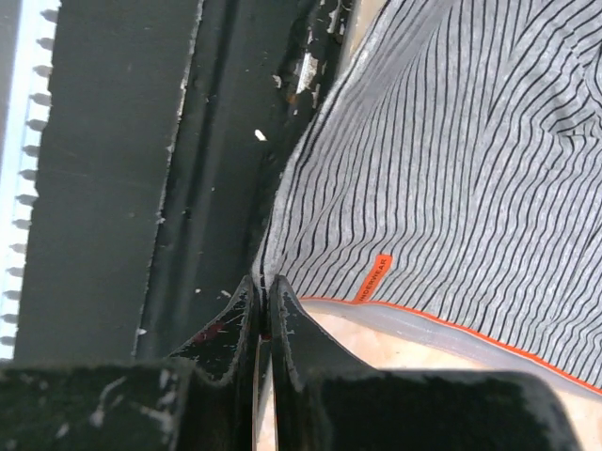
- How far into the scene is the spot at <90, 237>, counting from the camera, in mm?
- 177 mm
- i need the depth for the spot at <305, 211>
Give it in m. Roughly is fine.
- 0.19 m
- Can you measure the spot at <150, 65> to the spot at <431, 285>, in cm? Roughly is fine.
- 17 cm
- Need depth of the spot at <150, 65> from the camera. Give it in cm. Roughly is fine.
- 17 cm
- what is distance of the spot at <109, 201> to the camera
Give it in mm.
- 177 mm
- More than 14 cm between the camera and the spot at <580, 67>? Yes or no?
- yes
